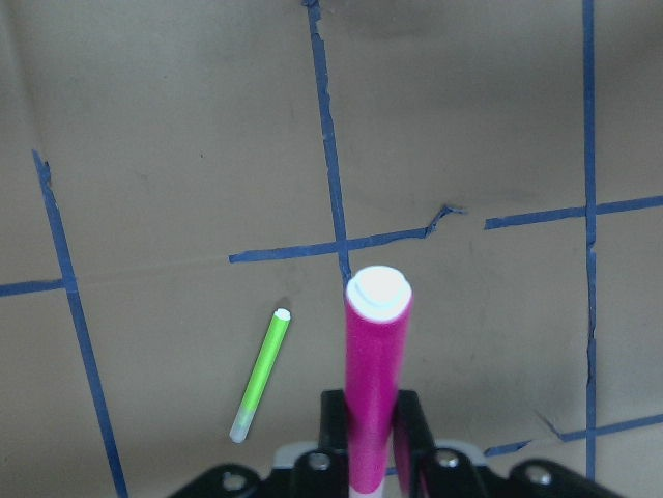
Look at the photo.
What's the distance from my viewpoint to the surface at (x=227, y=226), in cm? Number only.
42.0

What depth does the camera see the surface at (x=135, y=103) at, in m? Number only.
0.392

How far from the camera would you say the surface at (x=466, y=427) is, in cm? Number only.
48.5

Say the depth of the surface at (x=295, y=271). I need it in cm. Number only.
43.4

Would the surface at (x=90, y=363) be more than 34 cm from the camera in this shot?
Yes

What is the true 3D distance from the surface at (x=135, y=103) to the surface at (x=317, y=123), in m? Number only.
0.150

